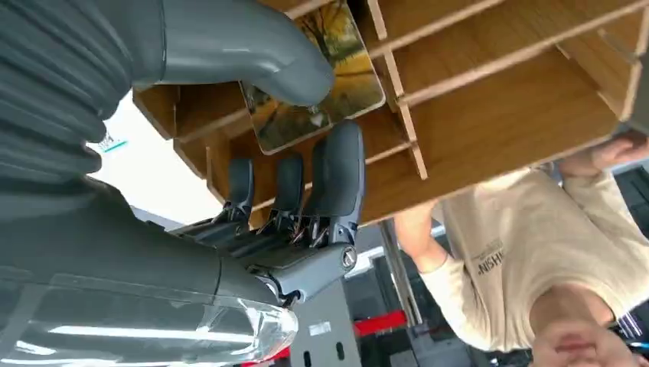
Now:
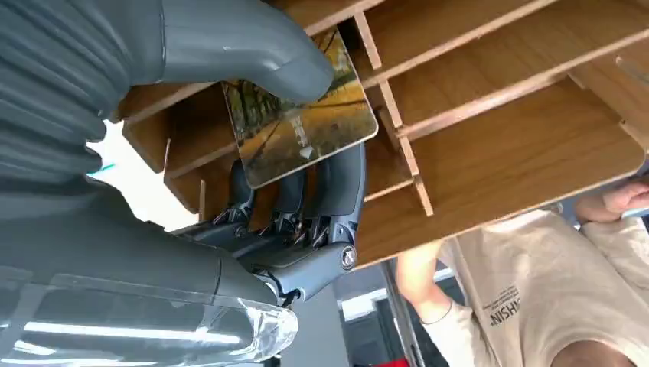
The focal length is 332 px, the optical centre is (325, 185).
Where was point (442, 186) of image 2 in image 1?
[437, 150]
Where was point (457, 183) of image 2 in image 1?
[450, 148]
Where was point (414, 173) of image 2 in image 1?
[411, 139]
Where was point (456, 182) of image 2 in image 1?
[450, 147]
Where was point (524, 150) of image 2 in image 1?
[512, 116]
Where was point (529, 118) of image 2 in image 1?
[517, 85]
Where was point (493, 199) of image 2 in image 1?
[483, 163]
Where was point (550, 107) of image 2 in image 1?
[537, 74]
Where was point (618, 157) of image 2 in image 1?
[595, 122]
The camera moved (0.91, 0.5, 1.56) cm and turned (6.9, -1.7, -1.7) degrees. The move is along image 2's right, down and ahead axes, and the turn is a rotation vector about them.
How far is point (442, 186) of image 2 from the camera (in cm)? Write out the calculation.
In image 1: (437, 150)
Lens distortion: small
With the camera's turn undone = (437, 150) rotated by (-6.9, 1.7, 1.7) degrees = (448, 193)
Disparity in y = 193 - 186 = 7 px, too small to triangulate
Depth by eye ≈ 17.5 cm
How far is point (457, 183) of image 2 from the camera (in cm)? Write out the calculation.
In image 1: (450, 148)
Lens distortion: small
With the camera's turn undone = (450, 148) rotated by (-6.9, 1.7, 1.7) degrees = (461, 192)
Disparity in y = 192 - 183 = 9 px, too small to triangulate
Depth by eye ≈ 17.2 cm
